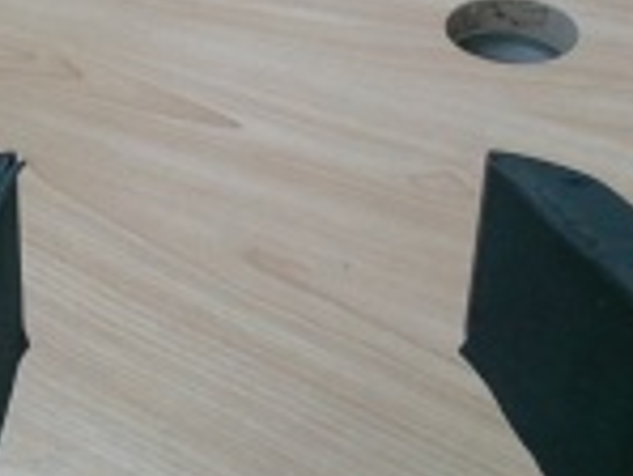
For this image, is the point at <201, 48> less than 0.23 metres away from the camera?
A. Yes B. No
B
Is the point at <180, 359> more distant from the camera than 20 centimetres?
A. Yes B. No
A
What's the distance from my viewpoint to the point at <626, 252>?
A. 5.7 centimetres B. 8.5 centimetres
B
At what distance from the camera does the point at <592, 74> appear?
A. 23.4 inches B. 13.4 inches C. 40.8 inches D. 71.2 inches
B
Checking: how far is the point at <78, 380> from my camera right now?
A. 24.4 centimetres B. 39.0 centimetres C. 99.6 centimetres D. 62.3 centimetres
A
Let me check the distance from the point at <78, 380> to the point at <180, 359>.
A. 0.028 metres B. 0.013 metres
A
